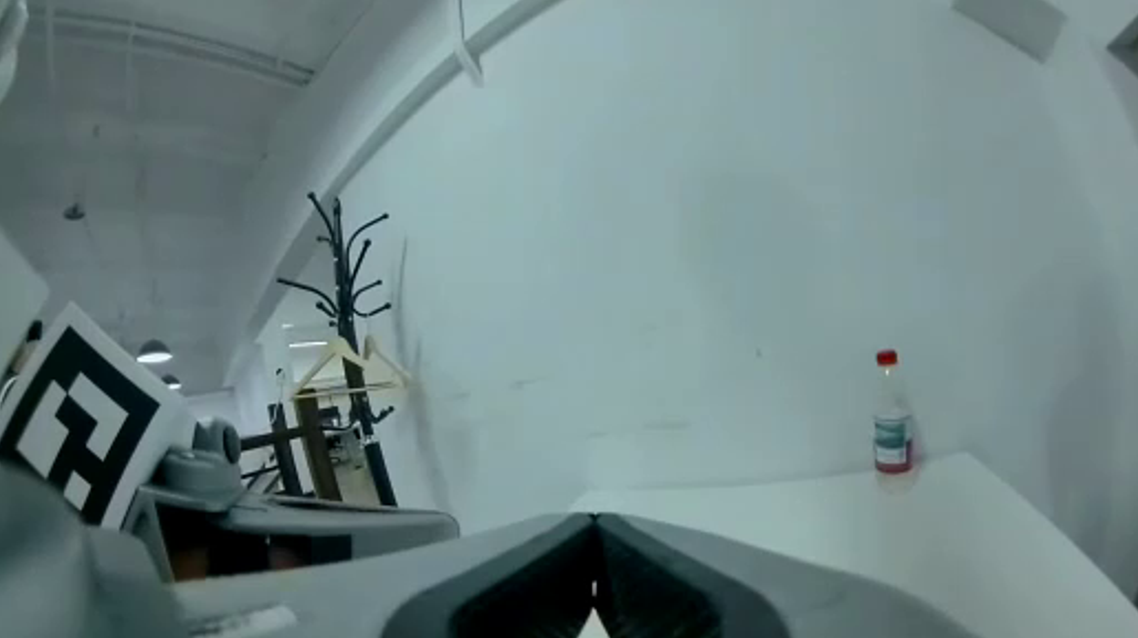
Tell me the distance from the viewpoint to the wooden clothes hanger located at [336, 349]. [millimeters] 842 millimetres.
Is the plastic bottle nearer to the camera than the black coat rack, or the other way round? The plastic bottle.
